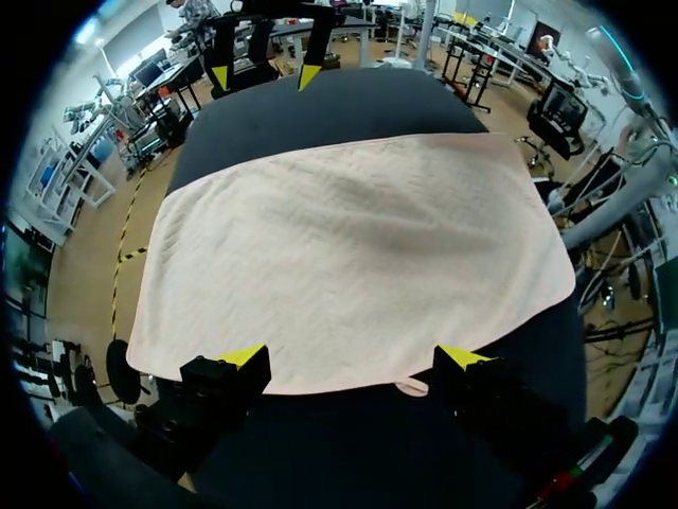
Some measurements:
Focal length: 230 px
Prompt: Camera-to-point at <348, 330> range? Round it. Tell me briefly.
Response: Its depth is about 23 cm.

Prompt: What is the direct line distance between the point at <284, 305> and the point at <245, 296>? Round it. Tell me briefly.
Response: Straight line: 5 cm.

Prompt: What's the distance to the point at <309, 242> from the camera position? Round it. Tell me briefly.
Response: Its depth is about 26 cm.

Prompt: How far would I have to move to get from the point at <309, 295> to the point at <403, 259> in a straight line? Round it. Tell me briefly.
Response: Looks like 11 cm.

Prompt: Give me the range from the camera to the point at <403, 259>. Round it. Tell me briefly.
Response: I'd estimate 25 cm.

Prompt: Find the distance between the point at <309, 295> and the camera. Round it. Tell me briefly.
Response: Close to 24 cm.

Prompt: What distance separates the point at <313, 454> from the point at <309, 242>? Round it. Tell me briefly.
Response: Estimated: 25 cm.

